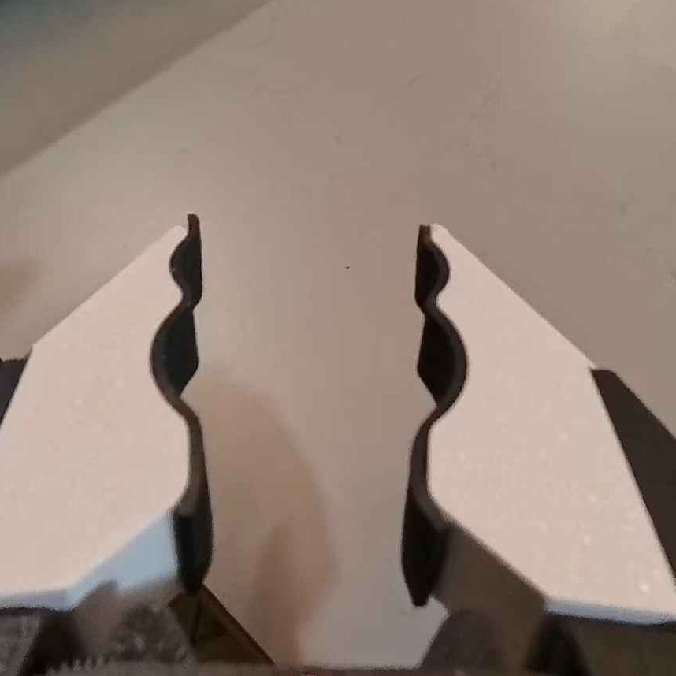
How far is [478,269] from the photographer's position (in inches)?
4.46

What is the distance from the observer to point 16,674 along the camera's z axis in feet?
0.191

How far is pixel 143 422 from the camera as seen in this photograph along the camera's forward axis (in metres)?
0.082

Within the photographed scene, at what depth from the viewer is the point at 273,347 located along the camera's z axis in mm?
209

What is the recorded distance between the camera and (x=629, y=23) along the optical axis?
0.334 metres

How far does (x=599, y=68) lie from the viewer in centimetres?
30.8

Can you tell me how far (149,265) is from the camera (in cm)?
11.2

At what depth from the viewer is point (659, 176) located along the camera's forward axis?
26.1 cm

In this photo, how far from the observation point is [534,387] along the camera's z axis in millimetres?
90
